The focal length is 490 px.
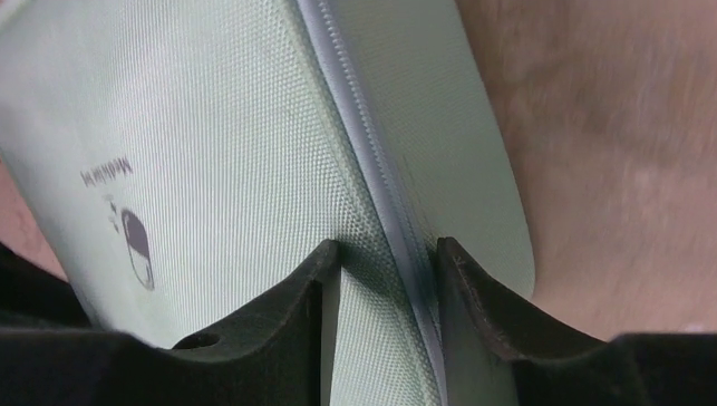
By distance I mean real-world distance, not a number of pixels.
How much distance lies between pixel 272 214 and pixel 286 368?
0.089 metres

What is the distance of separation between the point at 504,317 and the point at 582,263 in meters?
0.139

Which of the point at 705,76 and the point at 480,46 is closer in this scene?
the point at 705,76

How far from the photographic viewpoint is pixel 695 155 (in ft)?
0.533

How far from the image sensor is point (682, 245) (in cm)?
17.5

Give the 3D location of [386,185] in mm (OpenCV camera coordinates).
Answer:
(7, -5, 127)

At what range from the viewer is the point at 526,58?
0.610 feet

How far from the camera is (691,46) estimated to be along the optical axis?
15.2cm

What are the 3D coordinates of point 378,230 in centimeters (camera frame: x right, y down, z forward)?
(0.6, 0.7, 12.9)

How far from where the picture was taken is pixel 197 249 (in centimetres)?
18.5

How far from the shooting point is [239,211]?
6.38 inches

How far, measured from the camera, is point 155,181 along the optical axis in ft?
0.607

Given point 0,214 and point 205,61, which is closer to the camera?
point 205,61

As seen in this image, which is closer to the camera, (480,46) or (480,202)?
(480,202)

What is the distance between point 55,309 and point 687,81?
0.348 meters

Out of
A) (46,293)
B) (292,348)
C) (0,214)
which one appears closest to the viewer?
(292,348)

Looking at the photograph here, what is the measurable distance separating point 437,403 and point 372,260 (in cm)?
4.6

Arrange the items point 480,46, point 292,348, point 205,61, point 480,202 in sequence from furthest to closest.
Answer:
1. point 480,46
2. point 480,202
3. point 205,61
4. point 292,348

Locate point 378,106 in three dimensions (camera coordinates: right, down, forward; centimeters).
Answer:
(0.6, -2.6, 12.9)

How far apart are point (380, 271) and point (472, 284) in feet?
0.123

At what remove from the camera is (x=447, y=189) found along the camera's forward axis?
15.3 centimetres

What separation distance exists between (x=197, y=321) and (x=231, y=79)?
0.111 meters

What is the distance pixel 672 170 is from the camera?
0.168m
